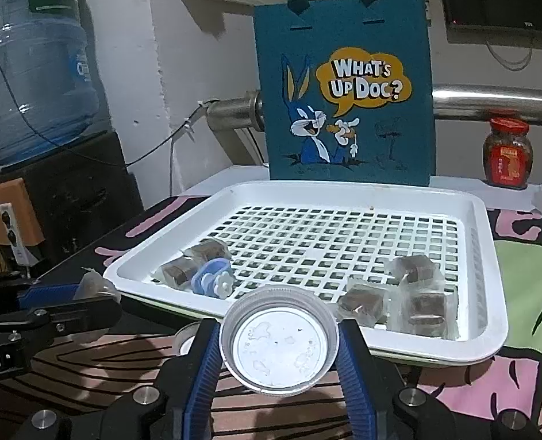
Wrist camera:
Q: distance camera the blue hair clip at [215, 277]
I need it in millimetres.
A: 274
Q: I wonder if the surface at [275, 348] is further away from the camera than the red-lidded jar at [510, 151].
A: nope
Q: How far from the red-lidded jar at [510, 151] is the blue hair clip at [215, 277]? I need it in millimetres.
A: 448
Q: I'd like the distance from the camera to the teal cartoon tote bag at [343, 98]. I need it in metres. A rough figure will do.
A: 0.50
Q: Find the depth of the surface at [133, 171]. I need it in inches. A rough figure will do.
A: 27
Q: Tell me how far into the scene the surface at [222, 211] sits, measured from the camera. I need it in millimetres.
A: 441
